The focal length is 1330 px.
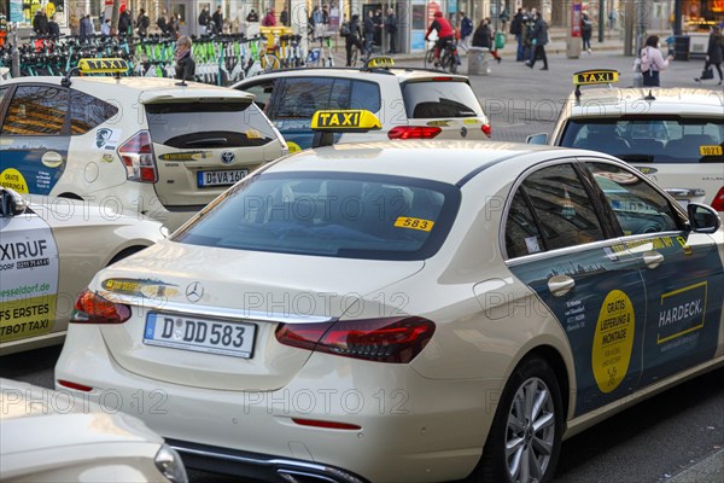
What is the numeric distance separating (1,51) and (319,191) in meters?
20.3

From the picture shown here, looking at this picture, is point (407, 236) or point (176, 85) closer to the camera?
point (407, 236)

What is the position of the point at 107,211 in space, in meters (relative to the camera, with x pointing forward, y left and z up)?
(8.34, 1.59, 0.18)

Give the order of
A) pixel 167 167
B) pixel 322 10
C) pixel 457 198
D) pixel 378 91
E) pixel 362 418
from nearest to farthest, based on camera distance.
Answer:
pixel 362 418 < pixel 457 198 < pixel 167 167 < pixel 378 91 < pixel 322 10

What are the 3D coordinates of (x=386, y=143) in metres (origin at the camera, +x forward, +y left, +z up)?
(6.27, -0.12, 0.46)

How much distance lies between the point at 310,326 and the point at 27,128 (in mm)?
6909

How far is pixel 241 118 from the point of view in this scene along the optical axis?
11.0 metres

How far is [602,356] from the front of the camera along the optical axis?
5.75m

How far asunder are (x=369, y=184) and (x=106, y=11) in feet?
142

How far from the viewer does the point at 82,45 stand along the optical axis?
2716 centimetres

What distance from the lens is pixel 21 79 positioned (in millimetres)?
11055

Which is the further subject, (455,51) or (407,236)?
(455,51)

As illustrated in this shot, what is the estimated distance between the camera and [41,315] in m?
7.50

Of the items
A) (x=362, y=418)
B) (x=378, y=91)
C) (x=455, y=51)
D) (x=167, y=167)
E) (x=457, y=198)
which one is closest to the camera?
(x=362, y=418)

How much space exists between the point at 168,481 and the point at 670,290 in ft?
11.2

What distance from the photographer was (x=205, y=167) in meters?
10.6

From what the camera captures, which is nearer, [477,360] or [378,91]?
[477,360]

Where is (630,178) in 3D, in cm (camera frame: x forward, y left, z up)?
(657, -132, 31)

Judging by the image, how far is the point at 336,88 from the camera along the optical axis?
45.3ft

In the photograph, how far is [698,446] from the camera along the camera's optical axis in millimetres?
6512

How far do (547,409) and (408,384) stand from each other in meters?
1.01

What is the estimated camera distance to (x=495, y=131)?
24.1m

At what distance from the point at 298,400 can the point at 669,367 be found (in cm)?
255
